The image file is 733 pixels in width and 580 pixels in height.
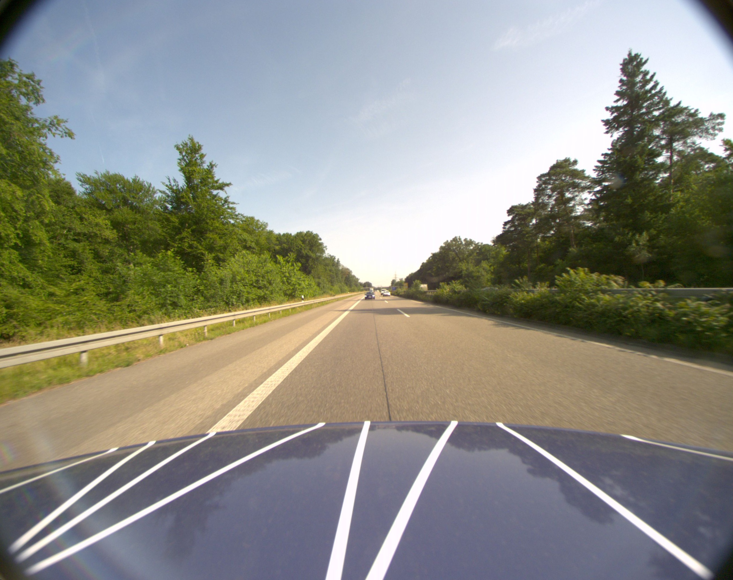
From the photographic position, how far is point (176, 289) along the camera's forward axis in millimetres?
13378

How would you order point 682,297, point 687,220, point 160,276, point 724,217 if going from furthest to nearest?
1. point 687,220
2. point 724,217
3. point 160,276
4. point 682,297

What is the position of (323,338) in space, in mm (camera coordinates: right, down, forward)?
(-1588, 1641, 9231)

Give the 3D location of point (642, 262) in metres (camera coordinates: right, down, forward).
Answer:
(33.04, -3.61, 30.99)

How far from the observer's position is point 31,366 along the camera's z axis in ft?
14.7

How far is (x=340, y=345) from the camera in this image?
7906 millimetres

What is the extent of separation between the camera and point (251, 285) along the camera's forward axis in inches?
800

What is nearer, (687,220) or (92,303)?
(92,303)

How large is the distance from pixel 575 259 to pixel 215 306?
153ft

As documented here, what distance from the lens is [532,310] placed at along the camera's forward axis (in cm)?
1088

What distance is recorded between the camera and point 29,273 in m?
17.2

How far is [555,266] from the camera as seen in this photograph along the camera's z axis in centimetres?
5822

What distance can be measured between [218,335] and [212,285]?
298 inches

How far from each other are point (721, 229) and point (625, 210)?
10157mm

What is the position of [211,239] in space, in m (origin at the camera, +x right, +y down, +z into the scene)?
(-14.08, -4.82, 23.13)

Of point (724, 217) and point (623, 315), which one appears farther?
point (724, 217)

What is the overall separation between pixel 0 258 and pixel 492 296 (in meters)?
30.1

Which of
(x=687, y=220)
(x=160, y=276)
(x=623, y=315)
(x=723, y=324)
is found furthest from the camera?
(x=687, y=220)

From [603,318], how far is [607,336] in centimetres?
56

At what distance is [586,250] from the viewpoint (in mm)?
37849

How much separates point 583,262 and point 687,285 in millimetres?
14185

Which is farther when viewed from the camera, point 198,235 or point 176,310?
point 198,235

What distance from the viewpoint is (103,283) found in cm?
3788
